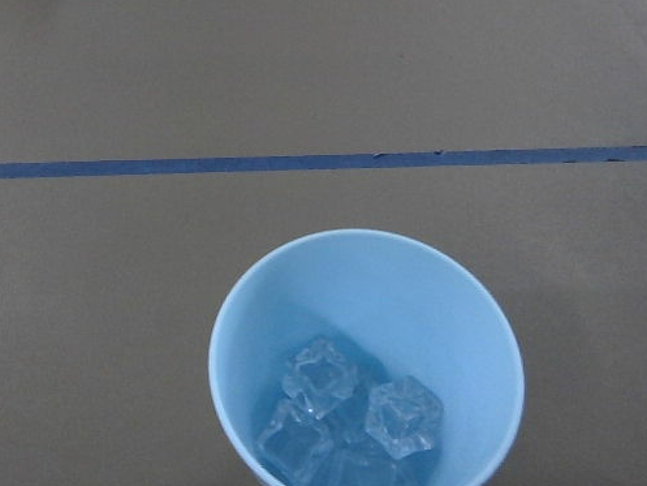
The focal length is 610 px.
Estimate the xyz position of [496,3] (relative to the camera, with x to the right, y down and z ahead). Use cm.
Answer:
(10.9, -15.0, 38.6)

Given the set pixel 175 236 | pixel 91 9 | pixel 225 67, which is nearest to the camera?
pixel 175 236

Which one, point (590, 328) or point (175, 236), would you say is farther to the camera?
point (175, 236)

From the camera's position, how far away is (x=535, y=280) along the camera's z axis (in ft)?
0.87

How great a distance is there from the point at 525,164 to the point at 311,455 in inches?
7.44

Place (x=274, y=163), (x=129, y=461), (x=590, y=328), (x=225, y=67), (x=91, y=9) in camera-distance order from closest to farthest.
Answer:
(x=129, y=461) → (x=590, y=328) → (x=274, y=163) → (x=225, y=67) → (x=91, y=9)

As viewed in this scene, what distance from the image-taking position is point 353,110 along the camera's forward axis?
0.32m

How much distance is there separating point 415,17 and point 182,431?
0.916ft

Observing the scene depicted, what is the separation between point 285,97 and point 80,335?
164mm

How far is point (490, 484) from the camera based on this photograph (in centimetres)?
21.3

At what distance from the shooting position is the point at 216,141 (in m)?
0.31

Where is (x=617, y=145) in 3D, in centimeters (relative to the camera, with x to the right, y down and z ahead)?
(15.1, -5.0, 31.5)

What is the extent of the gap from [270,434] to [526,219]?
16.4cm

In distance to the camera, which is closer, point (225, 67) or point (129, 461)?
point (129, 461)

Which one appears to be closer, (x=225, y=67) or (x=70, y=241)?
(x=70, y=241)

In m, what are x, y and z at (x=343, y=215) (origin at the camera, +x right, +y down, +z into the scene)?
(0.009, -0.013, 0.282)

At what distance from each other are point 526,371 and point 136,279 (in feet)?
0.54

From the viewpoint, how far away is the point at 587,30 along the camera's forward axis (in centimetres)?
37.2

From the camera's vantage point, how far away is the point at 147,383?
23.0 centimetres

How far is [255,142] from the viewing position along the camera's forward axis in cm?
30.8

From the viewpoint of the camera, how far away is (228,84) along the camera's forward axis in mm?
333

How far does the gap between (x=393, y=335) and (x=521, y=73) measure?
0.707 ft

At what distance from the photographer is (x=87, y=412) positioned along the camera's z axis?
8.77 inches
